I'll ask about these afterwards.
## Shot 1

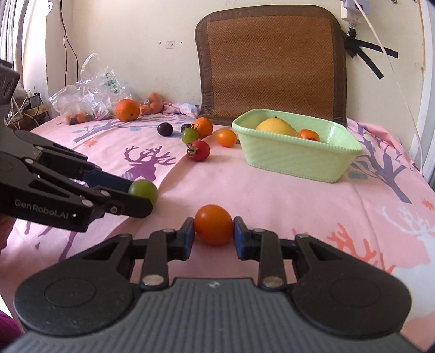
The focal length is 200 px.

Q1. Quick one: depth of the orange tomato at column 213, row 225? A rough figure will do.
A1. approx. 0.13 meters

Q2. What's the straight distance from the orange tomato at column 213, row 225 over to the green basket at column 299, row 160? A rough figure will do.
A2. approx. 0.15 meters

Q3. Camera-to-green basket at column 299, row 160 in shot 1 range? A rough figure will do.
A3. approx. 0.23 meters

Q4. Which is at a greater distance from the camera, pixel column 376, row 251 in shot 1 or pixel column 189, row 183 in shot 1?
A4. pixel column 189, row 183 in shot 1

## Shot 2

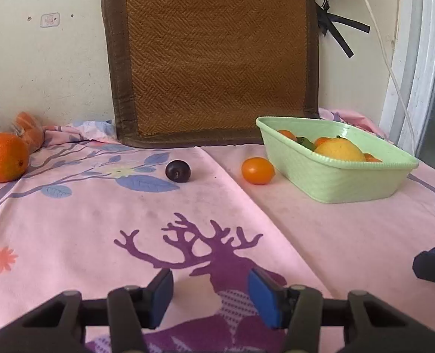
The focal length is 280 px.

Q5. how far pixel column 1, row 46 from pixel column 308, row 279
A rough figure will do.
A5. approx. 0.55 meters

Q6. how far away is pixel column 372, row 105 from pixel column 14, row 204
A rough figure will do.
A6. approx. 0.75 meters

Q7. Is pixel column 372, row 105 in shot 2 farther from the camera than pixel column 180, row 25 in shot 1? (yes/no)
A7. yes

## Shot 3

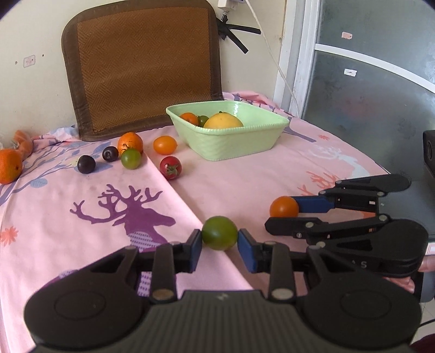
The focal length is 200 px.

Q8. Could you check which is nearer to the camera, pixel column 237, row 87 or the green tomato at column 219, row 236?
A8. the green tomato at column 219, row 236

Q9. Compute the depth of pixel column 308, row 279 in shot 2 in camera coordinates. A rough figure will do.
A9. approx. 0.17 meters

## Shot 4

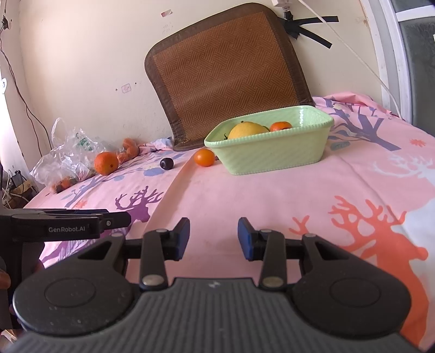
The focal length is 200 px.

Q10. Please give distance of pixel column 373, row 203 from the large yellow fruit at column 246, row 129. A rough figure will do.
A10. approx. 0.17 meters

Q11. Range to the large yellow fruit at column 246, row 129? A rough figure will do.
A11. approx. 0.25 meters

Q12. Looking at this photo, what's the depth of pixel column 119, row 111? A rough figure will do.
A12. approx. 0.60 meters

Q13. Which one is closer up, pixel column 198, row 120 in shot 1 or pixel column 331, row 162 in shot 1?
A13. pixel column 331, row 162 in shot 1

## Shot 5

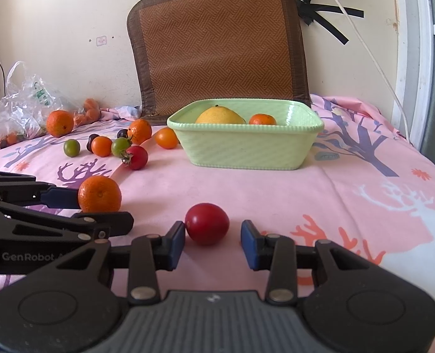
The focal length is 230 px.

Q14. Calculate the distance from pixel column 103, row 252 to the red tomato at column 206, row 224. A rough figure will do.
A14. approx. 0.07 meters

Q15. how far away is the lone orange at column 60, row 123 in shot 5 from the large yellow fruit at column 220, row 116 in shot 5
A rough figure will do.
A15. approx. 0.38 meters

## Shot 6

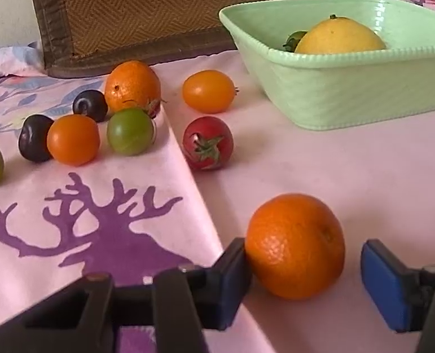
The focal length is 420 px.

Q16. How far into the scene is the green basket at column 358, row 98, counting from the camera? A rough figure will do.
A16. approx. 0.23 meters

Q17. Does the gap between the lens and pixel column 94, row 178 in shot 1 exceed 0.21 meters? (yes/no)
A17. no

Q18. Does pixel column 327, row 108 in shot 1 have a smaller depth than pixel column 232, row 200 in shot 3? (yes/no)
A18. no

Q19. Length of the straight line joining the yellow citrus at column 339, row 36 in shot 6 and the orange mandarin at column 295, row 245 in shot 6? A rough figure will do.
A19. approx. 0.15 meters

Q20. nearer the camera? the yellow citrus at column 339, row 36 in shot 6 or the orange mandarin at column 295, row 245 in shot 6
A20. the orange mandarin

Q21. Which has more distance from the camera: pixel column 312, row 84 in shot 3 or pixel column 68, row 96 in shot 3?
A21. pixel column 312, row 84 in shot 3

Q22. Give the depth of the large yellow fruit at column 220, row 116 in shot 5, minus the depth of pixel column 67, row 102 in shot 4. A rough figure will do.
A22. -0.37 meters

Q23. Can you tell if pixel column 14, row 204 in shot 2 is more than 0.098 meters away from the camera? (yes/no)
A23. yes

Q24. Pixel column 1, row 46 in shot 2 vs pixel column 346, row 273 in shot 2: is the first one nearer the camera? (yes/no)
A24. no

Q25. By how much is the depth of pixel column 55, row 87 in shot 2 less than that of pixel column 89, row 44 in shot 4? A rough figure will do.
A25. 0.09 meters

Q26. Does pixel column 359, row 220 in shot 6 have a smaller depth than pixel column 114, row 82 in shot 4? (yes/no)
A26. yes

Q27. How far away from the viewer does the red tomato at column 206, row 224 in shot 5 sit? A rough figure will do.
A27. approx. 0.14 meters

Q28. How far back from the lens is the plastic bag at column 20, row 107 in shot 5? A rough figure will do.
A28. approx. 0.45 meters

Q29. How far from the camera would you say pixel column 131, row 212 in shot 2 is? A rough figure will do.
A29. approx. 0.23 meters

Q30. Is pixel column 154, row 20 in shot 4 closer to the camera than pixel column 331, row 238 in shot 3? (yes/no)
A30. no

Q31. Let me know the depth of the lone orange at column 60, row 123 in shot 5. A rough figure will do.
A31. approx. 0.41 meters

